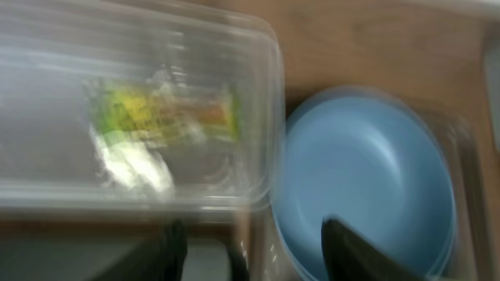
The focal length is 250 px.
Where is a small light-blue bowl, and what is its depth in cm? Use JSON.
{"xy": [367, 176], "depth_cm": 30.1}
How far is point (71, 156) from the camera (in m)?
0.231
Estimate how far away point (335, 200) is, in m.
0.285
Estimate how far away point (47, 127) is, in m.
0.232
